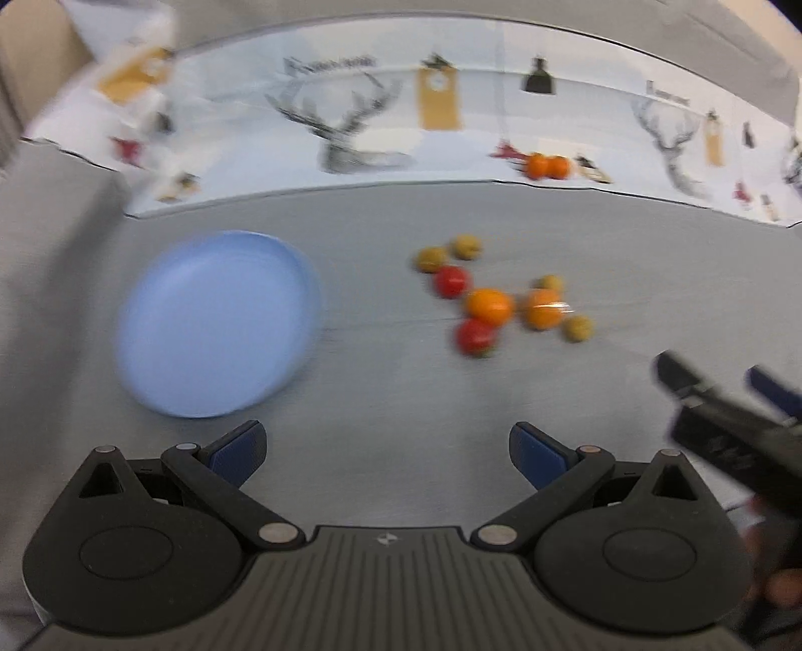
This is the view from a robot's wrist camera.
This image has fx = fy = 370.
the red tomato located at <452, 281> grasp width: 3 cm.
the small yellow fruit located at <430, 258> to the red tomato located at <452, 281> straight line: 3 cm.
